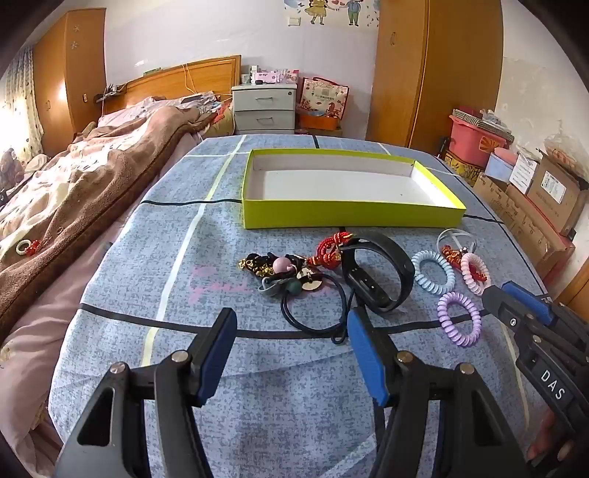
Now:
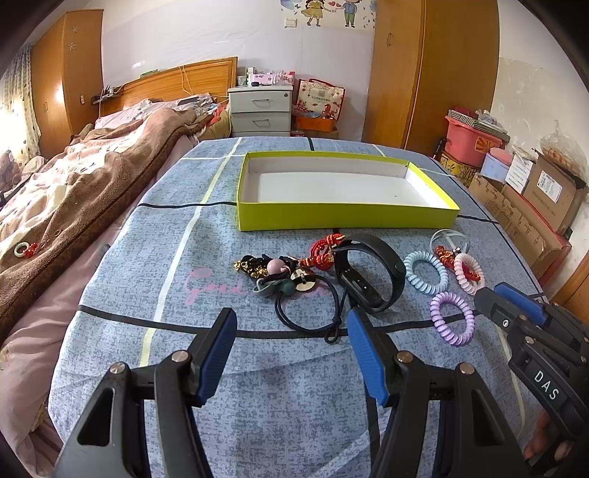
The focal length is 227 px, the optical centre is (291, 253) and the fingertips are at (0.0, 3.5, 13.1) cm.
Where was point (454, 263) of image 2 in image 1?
[460, 262]
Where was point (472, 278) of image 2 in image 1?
[478, 279]
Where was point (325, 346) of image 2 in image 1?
[332, 347]
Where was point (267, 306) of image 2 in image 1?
[273, 306]
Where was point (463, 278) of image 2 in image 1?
[470, 278]
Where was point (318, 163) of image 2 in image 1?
[323, 161]
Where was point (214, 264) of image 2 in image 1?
[218, 262]
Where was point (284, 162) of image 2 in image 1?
[289, 159]
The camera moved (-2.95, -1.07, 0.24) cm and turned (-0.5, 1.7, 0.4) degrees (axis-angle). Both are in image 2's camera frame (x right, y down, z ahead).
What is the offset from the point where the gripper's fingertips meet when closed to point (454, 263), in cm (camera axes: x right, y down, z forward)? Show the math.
Same point in image 1: (460, 262)
Lens distortion: too large to triangulate
Depth ≈ 19.4 cm
Right of the camera ≈ 17.2 cm
Down from the camera ≈ 1.0 cm
From the fingertips = (right, down, depth) - fingertips = (17.2, 1.0, 19.4) - (0.0, 3.5, 13.1) = (17.2, -2.5, 6.3) cm
Between the fingers? no
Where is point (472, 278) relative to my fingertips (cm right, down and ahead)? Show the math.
Same point in image 1: (478, 279)
Lens distortion: too large to triangulate
Depth ≈ 18.1 cm
Right of the camera ≈ 19.0 cm
Down from the camera ≈ 2.7 cm
From the fingertips = (right, down, depth) - fingertips = (19.0, 2.7, 18.1) - (0.0, 3.5, 13.1) = (19.0, -0.8, 5.0) cm
Between the fingers? no
